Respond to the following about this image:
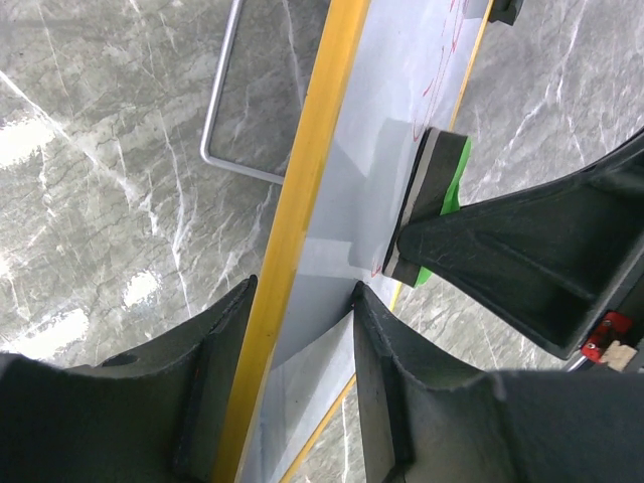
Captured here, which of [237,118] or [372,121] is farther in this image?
[237,118]

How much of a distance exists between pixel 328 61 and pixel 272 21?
16.2 cm

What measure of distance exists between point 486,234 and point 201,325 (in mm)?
116

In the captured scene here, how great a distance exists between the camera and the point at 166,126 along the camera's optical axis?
199mm

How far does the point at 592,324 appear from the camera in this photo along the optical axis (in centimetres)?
13.3

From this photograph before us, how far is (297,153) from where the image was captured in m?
0.076

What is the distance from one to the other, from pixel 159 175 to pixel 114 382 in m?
0.177

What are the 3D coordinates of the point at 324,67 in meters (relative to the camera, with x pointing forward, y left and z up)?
(0.073, -0.001, 0.033)

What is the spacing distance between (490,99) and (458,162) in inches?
6.37

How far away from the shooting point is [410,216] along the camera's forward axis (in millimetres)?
177

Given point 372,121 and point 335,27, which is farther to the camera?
point 372,121

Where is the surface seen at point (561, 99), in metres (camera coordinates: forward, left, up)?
(0.331, -0.205, 0.123)

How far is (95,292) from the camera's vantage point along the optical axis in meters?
0.207

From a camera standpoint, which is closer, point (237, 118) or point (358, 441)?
point (237, 118)

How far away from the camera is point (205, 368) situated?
8.1 cm

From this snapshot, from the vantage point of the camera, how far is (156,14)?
184 millimetres

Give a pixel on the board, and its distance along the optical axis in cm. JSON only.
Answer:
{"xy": [362, 121], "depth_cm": 9.3}

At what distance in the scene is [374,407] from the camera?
8.3 centimetres
